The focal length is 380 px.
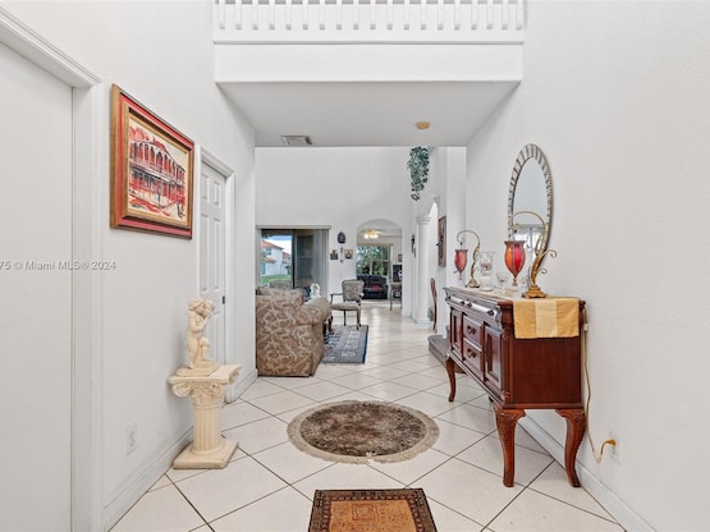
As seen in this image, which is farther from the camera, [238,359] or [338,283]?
[338,283]

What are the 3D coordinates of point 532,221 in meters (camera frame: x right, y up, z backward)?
(1.30, 0.32, -2.77)

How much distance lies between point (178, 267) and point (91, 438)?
1066 mm

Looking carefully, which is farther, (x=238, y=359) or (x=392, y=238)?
(x=392, y=238)

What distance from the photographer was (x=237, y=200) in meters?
3.78

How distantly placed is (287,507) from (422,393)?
202 centimetres

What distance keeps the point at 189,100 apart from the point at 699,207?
9.25 ft

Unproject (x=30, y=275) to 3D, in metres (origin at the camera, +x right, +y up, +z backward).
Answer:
(-1.25, -0.04, -1.49)

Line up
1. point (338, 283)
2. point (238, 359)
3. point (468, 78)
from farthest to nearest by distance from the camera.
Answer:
point (338, 283) > point (238, 359) > point (468, 78)

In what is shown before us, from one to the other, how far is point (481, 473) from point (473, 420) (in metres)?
0.83

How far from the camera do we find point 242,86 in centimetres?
311

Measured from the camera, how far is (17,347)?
1433mm

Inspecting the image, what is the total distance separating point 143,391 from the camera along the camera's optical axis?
2.06m

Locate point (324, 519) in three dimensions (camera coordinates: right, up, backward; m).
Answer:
(-0.14, -1.21, -1.81)

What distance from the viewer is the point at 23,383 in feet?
4.79

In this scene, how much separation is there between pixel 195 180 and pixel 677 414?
9.48 ft

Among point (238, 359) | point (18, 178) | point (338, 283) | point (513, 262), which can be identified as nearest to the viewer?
point (18, 178)

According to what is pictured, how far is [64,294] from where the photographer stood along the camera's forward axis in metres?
1.65

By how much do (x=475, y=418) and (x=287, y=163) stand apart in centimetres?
851

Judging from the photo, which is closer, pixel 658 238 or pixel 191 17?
pixel 658 238

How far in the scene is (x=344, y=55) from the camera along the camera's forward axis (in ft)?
9.82

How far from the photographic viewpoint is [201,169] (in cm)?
292

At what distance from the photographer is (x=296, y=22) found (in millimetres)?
3002
